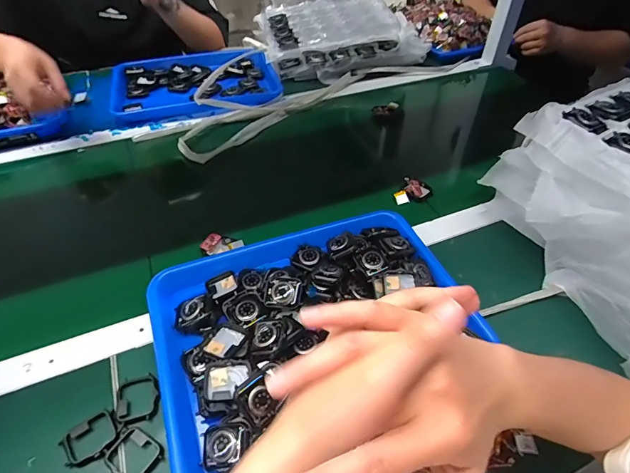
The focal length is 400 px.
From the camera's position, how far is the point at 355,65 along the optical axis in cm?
84.5

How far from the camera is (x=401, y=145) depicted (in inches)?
63.85

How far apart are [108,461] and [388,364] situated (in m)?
0.318

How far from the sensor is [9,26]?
82.7cm

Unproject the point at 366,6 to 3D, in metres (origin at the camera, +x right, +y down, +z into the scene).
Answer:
(0.119, -0.520, 0.893)

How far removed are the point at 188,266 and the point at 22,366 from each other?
190 millimetres

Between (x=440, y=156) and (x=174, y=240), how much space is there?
98.7cm

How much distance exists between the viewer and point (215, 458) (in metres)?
0.346

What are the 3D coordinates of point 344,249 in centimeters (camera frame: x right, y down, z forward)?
(3.7, 1.6, 47.5)

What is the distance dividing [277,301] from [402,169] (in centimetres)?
139.4

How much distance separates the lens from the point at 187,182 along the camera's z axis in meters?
1.110

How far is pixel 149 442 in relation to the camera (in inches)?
14.81

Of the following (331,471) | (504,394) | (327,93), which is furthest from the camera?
(327,93)

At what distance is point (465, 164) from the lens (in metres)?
0.974

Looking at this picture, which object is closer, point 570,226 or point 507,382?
point 507,382

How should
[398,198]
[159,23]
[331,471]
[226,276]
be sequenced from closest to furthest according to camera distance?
[331,471], [226,276], [398,198], [159,23]

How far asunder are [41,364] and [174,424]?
0.182m

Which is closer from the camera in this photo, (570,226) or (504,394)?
(504,394)

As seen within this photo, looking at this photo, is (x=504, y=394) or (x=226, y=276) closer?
(x=504, y=394)

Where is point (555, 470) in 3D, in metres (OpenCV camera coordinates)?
(0.222, 0.216, 0.354)

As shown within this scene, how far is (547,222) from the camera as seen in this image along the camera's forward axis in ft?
1.433

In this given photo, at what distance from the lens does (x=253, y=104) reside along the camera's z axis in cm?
78.2

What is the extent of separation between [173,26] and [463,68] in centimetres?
64.0
